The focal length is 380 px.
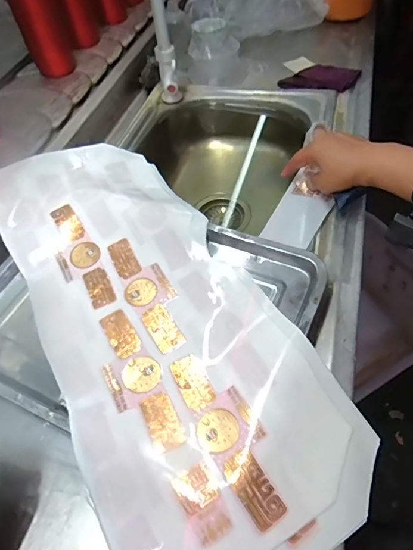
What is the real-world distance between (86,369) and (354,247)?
0.356 m

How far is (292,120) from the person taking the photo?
0.758 meters

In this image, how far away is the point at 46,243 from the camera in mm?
535

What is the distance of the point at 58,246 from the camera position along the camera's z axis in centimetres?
53.2

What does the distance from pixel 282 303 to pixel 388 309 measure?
0.871 m

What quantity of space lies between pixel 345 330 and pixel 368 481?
15.1cm

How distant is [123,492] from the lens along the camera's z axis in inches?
13.44

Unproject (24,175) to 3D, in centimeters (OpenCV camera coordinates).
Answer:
(-27.1, -14.7, 60.2)

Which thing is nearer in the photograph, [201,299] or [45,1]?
[201,299]

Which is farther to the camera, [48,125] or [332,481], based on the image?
[48,125]

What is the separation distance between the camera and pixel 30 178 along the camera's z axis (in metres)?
0.602

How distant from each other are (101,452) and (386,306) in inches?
41.10

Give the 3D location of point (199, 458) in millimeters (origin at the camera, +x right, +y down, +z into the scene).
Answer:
(-6, 167, 341)

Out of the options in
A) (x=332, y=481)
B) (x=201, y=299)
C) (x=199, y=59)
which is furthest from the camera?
(x=199, y=59)

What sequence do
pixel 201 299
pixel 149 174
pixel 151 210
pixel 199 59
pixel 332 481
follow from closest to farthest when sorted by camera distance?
pixel 332 481
pixel 201 299
pixel 151 210
pixel 149 174
pixel 199 59

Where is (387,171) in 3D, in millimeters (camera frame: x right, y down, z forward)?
(206, -116, 428)

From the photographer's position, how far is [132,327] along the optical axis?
0.450m

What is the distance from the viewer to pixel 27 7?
0.746 metres

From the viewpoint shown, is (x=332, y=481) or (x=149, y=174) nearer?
(x=332, y=481)

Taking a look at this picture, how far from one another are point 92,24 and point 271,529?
1030 millimetres

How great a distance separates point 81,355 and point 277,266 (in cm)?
25.2

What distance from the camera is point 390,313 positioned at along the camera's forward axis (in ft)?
3.792

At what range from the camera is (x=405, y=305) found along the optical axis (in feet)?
3.737
